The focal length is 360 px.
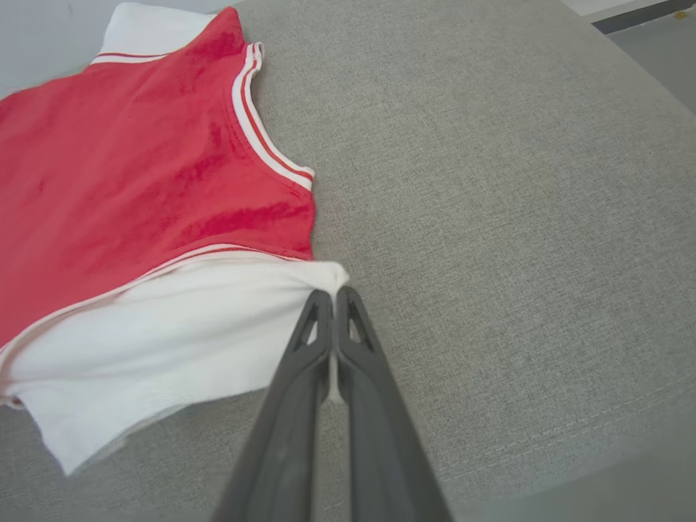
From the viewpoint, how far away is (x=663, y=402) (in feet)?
0.560

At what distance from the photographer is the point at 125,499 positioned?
0.592 feet

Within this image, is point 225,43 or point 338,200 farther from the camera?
point 225,43

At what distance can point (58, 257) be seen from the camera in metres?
0.227

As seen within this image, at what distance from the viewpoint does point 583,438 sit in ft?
0.558

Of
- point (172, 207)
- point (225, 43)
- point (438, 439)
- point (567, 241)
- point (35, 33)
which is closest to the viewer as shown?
point (438, 439)

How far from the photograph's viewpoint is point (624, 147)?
22.8 cm

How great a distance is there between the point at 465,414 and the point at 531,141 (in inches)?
6.91

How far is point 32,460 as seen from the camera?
19.0 cm

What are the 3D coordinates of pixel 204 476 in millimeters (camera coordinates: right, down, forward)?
(-77, 116, 181)

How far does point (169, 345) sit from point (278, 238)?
0.333ft

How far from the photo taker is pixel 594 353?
0.180 m

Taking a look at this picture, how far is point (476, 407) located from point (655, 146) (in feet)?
0.666

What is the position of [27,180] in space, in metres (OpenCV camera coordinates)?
(-0.245, -0.062, 0.269)

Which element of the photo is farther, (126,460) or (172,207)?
(172,207)

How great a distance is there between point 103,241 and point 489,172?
249 mm

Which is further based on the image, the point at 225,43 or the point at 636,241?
the point at 225,43

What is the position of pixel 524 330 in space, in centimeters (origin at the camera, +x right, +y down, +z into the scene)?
(9.4, 3.7, 18.8)

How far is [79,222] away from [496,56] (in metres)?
0.321

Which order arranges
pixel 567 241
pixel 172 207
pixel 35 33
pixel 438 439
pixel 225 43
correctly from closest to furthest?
pixel 438 439
pixel 567 241
pixel 172 207
pixel 225 43
pixel 35 33

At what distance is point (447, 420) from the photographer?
17.8cm

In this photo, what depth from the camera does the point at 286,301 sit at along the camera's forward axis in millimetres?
125

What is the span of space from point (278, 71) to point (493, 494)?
325 mm
